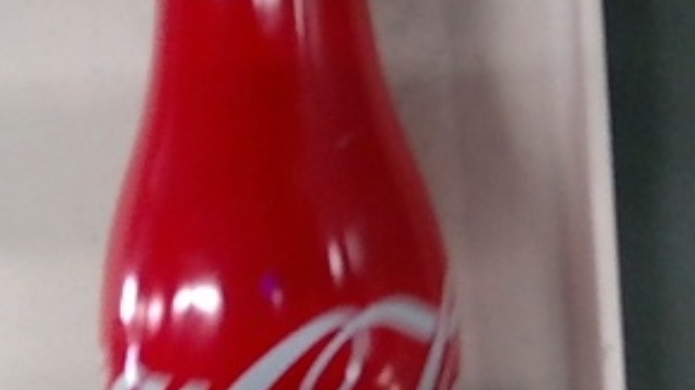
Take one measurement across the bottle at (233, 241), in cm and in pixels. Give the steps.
Physical span ≈ 4.5 cm
Edges: (111, 241), (441, 241)
Apparent span = 441 - 111 = 330 px
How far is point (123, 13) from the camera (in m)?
0.175
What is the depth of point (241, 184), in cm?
11.7
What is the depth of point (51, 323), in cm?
19.1
